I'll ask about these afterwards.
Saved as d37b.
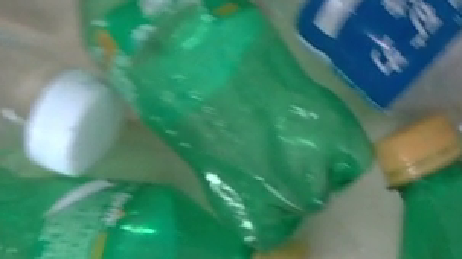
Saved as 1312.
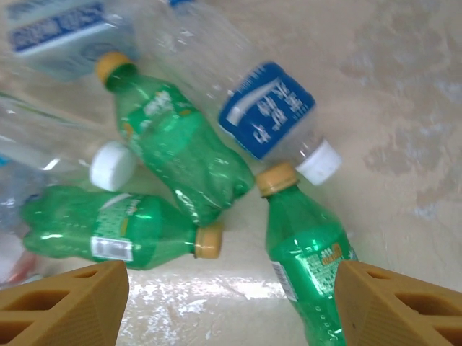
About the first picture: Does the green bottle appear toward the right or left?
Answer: left
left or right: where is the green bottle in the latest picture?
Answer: left
